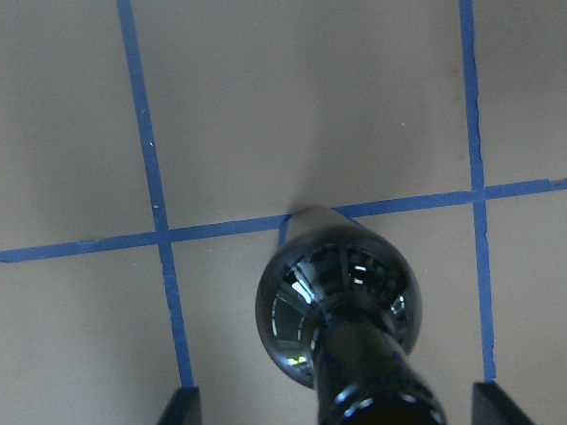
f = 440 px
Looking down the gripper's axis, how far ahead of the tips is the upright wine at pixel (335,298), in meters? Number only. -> 0.012
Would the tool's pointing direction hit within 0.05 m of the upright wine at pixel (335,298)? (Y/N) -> Y
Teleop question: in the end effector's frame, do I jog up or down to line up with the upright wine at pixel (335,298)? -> up
